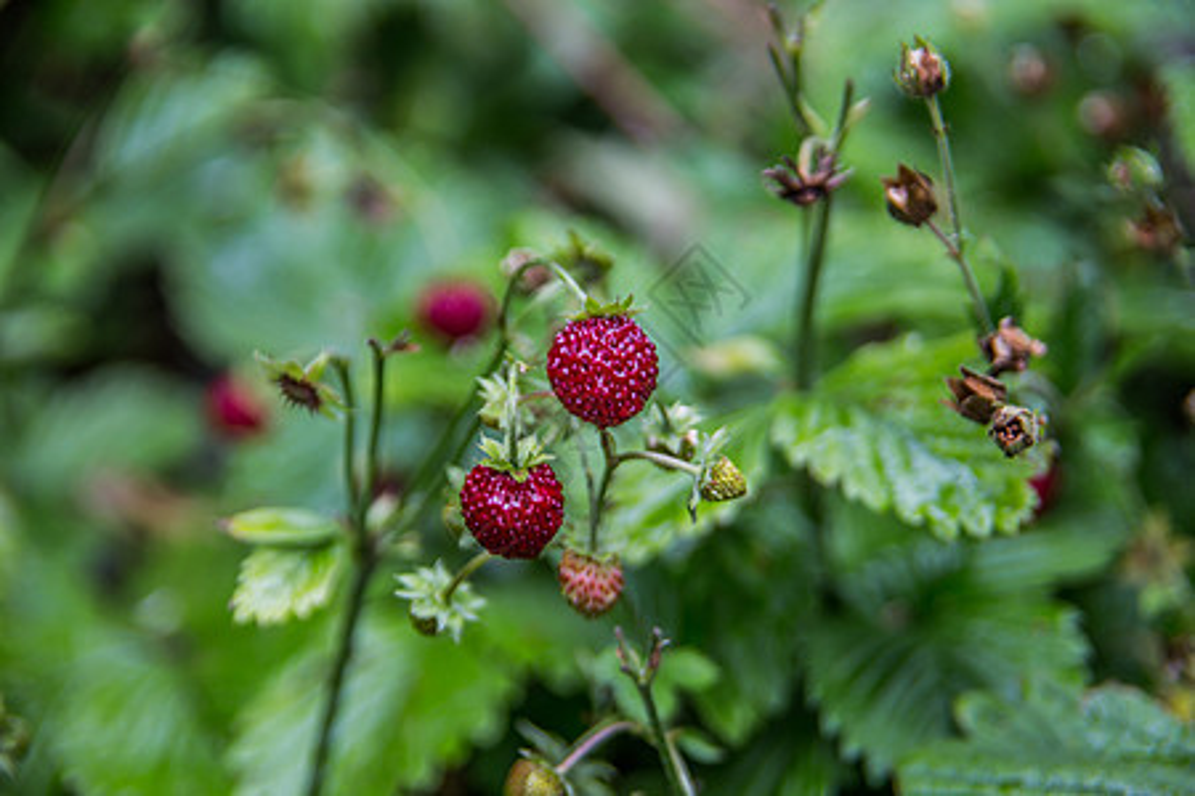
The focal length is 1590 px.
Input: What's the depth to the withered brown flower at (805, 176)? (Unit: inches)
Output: Approx. 7.2 in
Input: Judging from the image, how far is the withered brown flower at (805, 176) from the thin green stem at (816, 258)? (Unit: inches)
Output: Approx. 0.9 in
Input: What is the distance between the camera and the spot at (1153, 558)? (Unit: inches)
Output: Approx. 9.4 in
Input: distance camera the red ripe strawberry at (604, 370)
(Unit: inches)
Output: Approx. 6.4 in
